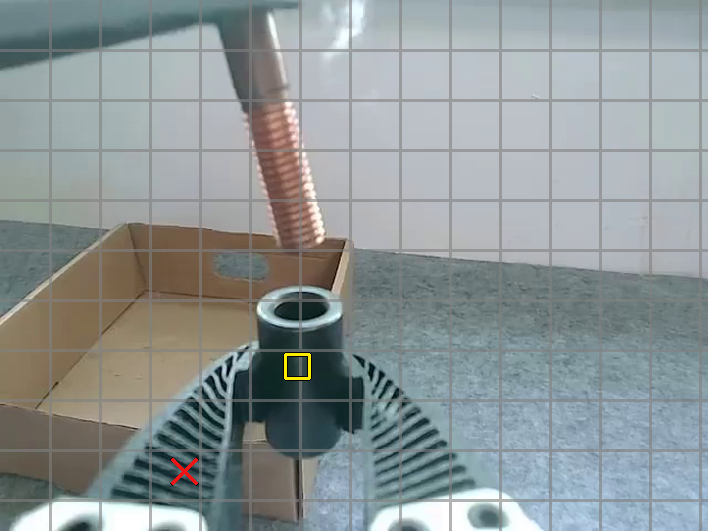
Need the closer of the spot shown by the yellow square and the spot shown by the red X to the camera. the spot shown by the red X
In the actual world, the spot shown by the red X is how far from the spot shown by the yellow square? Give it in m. 0.032 m
